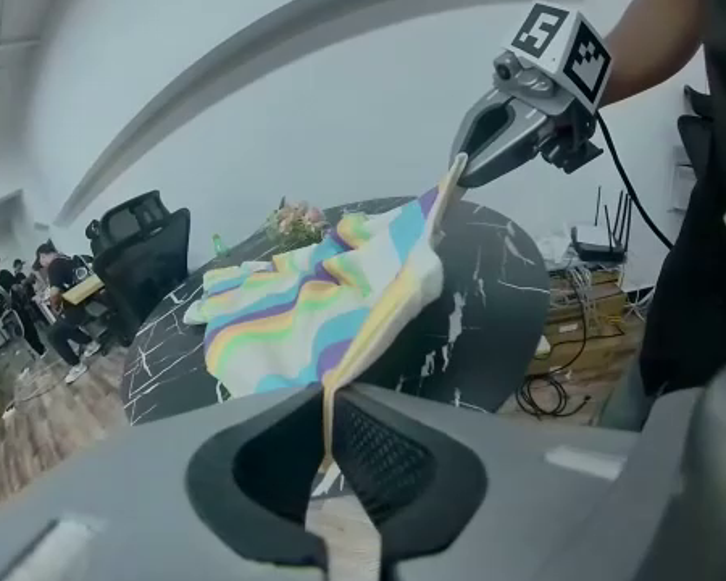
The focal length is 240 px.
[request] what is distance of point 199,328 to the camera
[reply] 35.5 cm or so.
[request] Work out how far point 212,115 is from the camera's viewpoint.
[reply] Point 212,115 sits about 87.0 cm away.
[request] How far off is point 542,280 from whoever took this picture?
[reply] Depth: 27.8 cm.
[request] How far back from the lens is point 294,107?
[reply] 82.8 cm from the camera.
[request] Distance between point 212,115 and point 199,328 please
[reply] About 115.2 cm apart.
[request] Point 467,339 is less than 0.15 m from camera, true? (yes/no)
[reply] no
